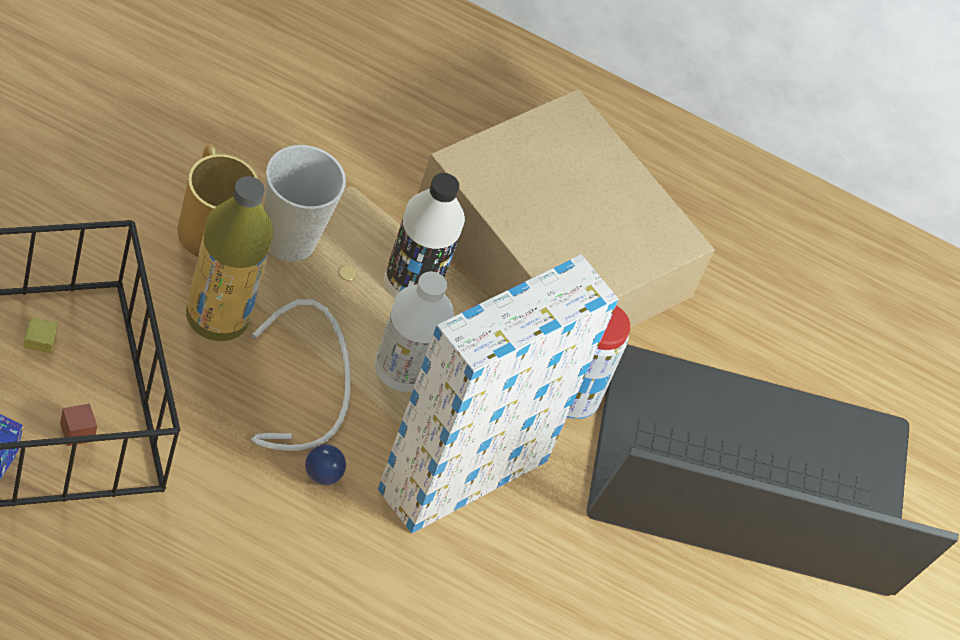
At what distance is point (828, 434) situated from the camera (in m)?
3.176

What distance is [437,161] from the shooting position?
3174mm

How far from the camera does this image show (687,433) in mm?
3134

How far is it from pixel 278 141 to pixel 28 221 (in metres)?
0.310

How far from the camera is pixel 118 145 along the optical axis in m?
3.207

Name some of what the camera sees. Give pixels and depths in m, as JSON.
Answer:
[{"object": "bottle", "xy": [230, 264], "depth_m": 2.975}]

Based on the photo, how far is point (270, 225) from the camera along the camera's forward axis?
2980 millimetres

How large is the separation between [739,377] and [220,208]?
0.625 m

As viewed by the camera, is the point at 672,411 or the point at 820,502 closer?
the point at 820,502

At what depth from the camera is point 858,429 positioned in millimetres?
3189

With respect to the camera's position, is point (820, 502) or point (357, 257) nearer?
point (820, 502)

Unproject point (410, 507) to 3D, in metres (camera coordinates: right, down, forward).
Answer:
(-0.072, 0.193, 2.974)

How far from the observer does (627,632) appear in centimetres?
298.5

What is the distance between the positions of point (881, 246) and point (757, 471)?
38.7 centimetres

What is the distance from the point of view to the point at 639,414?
313.5 centimetres

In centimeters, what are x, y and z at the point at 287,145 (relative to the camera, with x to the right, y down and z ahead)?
(-21.7, -19.7, 326.0)

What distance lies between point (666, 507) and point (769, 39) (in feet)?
2.020
